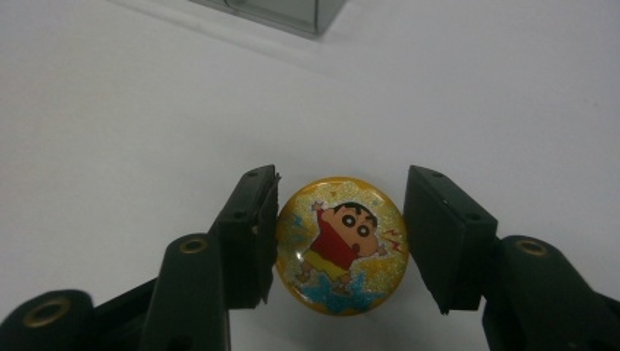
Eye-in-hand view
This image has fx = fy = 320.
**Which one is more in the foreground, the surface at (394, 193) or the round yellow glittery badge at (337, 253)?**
the round yellow glittery badge at (337, 253)

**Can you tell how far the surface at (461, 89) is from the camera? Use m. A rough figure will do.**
~0.18 m

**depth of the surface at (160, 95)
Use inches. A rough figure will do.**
~7 in

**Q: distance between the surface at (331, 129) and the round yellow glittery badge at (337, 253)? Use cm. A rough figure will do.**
~9 cm

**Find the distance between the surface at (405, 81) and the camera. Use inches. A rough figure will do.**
~7 in

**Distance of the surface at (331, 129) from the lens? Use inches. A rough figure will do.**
~6 in

